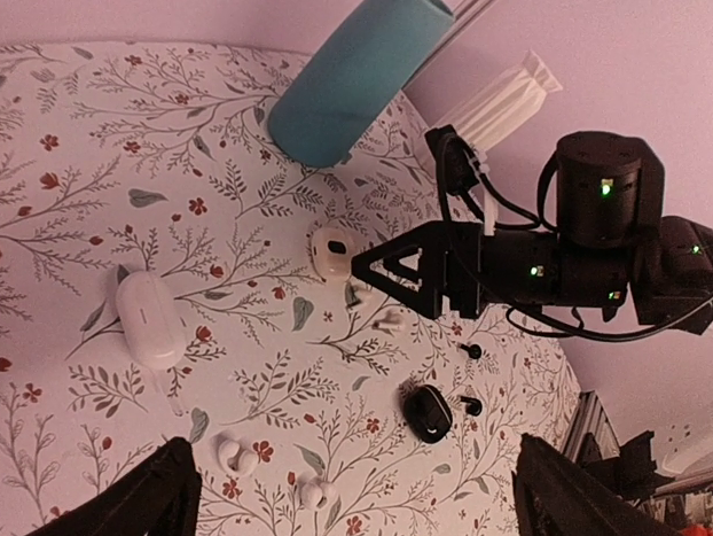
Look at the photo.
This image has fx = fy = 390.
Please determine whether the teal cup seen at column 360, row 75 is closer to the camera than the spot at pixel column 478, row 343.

Yes.

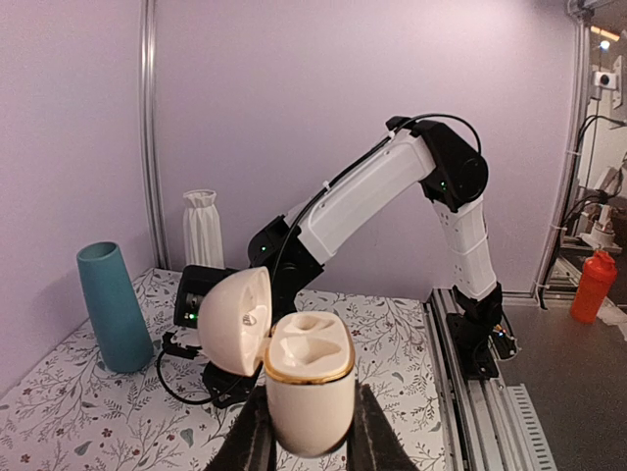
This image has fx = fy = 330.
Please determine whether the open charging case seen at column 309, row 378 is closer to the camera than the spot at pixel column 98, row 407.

Yes.

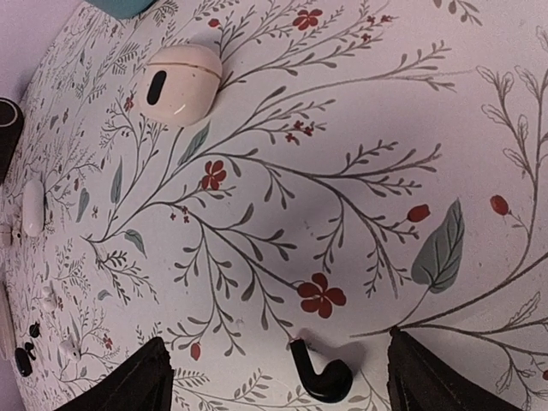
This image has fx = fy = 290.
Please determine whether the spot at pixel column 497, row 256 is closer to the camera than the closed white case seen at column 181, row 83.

Yes.

